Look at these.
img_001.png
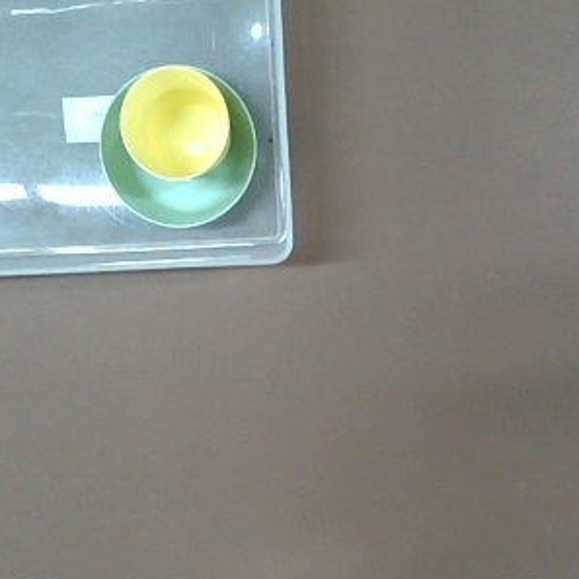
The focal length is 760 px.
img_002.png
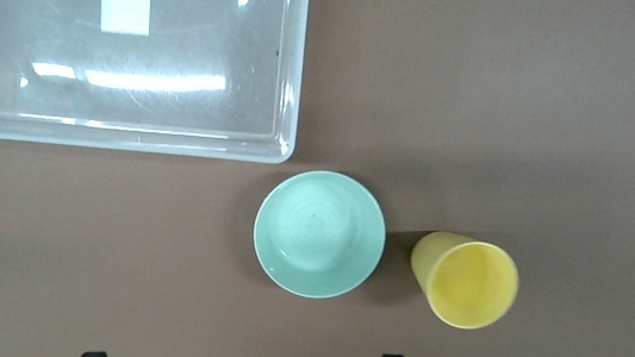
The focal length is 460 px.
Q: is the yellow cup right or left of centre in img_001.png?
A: Left.
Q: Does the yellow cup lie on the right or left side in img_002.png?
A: Right.
